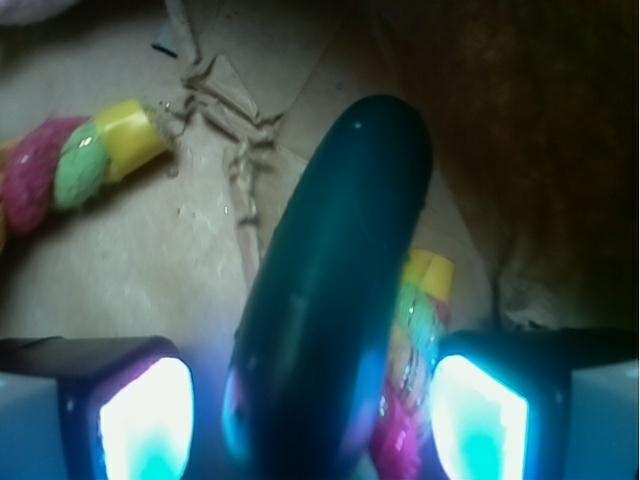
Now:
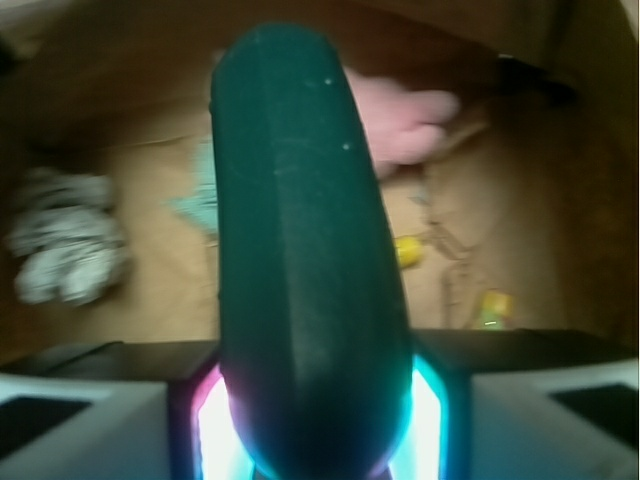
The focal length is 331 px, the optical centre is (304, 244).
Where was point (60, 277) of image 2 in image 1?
out of view
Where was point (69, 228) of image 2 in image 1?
out of view
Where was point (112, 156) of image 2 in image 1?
out of view
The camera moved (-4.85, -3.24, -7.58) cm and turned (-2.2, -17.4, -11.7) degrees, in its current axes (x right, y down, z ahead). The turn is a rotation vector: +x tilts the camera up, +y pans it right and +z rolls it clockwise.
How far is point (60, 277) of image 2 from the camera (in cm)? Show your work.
Same point in image 1: out of view, so can't triangulate
Estimated depth ≈ 15.2 cm
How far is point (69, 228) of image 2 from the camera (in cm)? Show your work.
Same point in image 1: out of view, so can't triangulate
Estimated depth ≈ 15.9 cm
